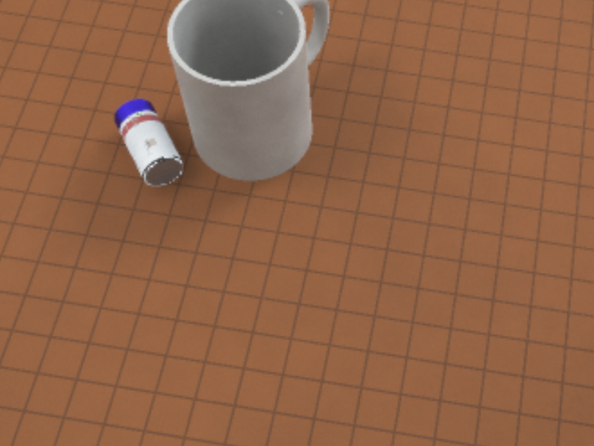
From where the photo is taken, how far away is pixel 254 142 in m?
0.572

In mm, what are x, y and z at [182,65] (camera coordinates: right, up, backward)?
(-61, 85, -534)

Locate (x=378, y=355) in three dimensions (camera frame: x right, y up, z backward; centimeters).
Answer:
(4.7, -7.6, -54.3)

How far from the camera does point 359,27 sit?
0.666 metres

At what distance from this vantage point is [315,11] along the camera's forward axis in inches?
23.62

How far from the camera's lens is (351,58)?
65.3 cm

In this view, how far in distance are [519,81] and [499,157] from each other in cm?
6.4

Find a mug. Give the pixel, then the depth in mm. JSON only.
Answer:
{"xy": [243, 49], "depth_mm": 612}

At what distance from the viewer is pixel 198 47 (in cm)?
59.1

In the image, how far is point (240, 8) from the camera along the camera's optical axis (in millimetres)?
580

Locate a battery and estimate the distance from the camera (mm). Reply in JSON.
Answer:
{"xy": [148, 142], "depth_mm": 594}

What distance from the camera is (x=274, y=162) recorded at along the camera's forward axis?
1.953 ft

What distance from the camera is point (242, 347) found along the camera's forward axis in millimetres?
551
